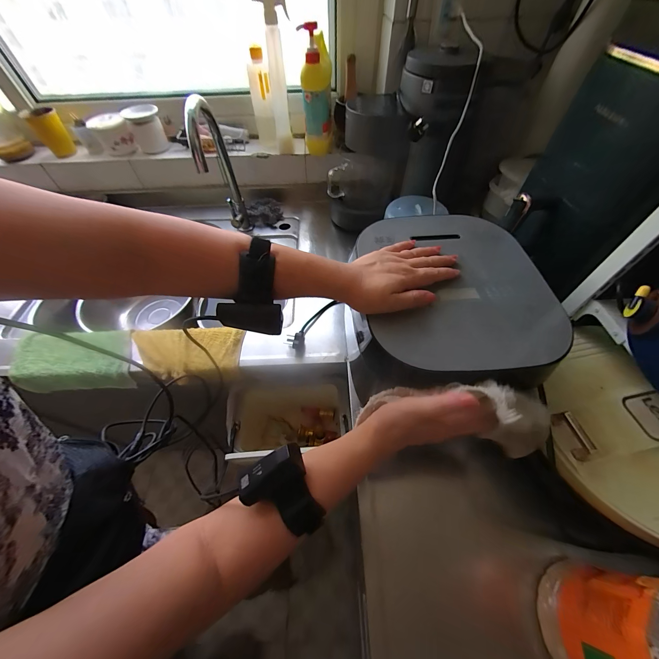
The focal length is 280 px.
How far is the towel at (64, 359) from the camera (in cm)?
57.9
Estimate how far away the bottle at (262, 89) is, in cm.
73.3
